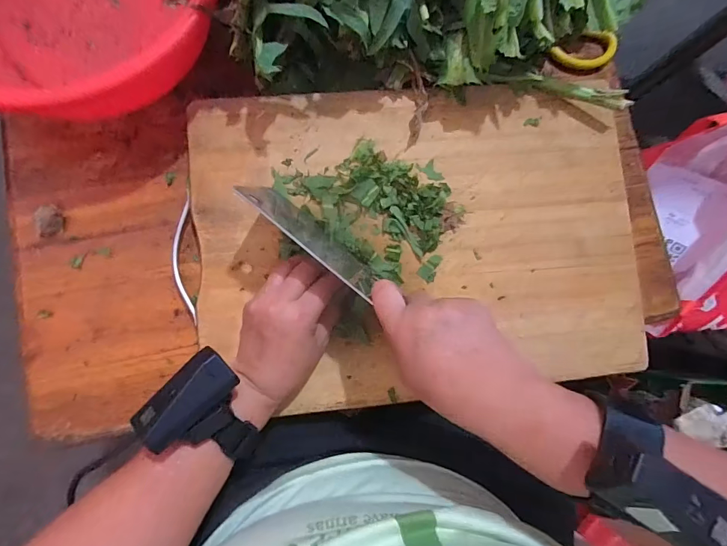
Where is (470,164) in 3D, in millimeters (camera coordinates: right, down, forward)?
(106, -107, 391)

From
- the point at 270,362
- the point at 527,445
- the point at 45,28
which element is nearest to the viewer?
the point at 527,445

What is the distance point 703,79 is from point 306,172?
2.658ft

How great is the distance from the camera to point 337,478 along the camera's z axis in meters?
0.327

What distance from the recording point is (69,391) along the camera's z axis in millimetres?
356

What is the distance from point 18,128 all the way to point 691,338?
3.332ft

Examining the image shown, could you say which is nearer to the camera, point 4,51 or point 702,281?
point 4,51

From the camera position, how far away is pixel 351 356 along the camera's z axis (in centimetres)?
36.9

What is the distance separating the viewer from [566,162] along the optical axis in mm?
391

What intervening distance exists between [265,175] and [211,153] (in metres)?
0.054

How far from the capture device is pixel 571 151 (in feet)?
1.284

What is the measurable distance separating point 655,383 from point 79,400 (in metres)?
0.745

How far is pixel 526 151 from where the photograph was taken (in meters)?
0.393

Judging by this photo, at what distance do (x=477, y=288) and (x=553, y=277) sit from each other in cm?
7.7

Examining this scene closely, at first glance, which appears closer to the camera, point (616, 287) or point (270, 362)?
point (270, 362)

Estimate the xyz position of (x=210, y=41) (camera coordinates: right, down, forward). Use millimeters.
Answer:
(-148, -224, 382)

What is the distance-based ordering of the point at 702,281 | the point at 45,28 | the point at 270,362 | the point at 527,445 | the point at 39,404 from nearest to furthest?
the point at 527,445 → the point at 270,362 → the point at 39,404 → the point at 45,28 → the point at 702,281

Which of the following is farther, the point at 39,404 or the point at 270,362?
the point at 39,404

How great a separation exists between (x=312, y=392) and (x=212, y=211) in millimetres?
192

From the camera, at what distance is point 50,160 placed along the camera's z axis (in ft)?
1.232

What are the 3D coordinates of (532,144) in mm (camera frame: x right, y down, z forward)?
(168, -128, 393)

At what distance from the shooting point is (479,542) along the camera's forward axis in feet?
0.793

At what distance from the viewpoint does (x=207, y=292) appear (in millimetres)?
363
